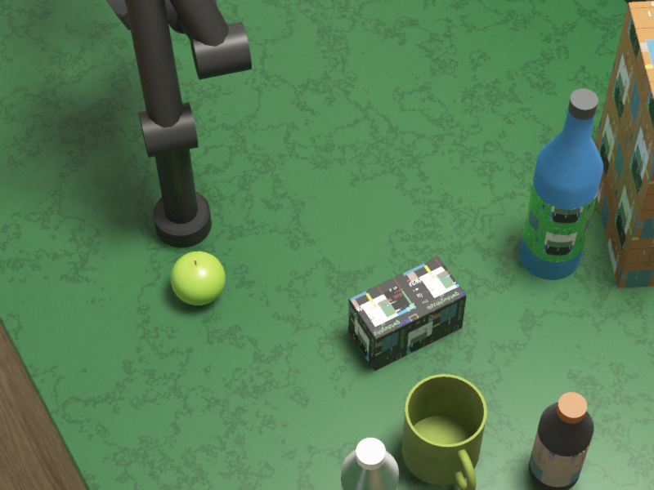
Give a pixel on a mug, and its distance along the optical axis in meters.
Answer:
(444, 422), 1.631 meters

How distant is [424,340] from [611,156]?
32.5 cm

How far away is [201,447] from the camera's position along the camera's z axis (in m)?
1.620

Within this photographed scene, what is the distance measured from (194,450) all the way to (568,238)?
1.657 feet

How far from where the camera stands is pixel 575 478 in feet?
5.156

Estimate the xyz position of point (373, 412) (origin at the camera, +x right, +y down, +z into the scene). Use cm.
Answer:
(5.4, 19.6, 164.4)

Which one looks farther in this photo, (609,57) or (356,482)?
(609,57)

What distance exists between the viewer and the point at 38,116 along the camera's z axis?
74.84 inches

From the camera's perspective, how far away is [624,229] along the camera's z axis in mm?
1684

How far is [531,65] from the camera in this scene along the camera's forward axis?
1945mm

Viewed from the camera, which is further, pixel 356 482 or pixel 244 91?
pixel 244 91

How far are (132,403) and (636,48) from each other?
0.708 m

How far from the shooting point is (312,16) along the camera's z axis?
2.001 m

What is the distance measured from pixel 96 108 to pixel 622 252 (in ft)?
2.387

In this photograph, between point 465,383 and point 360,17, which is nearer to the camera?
point 465,383

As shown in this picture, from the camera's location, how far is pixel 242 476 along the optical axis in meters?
1.599

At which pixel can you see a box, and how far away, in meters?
[406,313], 1.631 meters

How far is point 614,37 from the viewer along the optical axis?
197.4 centimetres

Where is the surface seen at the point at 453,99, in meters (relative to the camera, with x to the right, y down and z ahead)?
(0.172, -0.198, 1.912)
